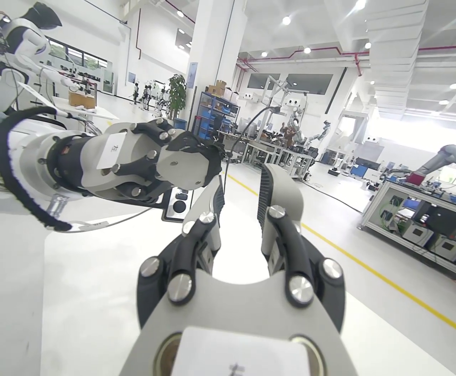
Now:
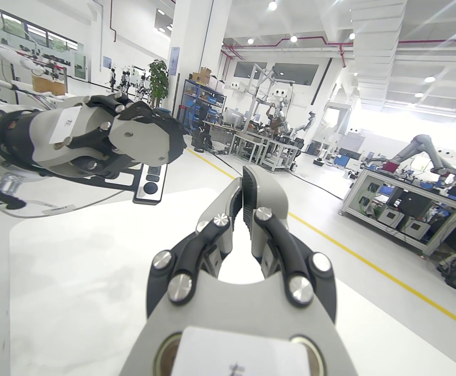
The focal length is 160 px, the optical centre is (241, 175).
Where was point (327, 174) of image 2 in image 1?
[344, 185]
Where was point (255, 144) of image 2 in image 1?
[268, 153]
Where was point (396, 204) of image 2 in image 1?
[423, 220]
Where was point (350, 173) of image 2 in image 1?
[368, 184]
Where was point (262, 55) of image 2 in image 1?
[275, 67]
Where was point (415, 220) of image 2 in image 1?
[446, 239]
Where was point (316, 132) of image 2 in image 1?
[331, 141]
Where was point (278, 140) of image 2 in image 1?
[291, 150]
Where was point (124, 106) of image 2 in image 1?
[167, 134]
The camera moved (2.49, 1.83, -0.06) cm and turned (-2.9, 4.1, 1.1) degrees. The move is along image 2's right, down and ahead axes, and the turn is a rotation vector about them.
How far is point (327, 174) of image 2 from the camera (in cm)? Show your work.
Match in image 1: (344, 185)
Lens distortion: small
With the camera's turn undone = (344, 185) rotated by (2.9, -4.1, -1.1) degrees = (328, 175)
Parallax in x = 328 - 327 = 1 px, too small to triangulate
Estimated depth ≈ 566.0 cm
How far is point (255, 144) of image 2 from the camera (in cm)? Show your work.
Match in image 1: (268, 153)
Lens distortion: small
With the camera's turn undone = (268, 153) rotated by (2.9, -4.1, -1.1) degrees = (256, 145)
Parallax in x = 256 - 255 = 1 px, too small to triangulate
Estimated depth ≈ 422.0 cm
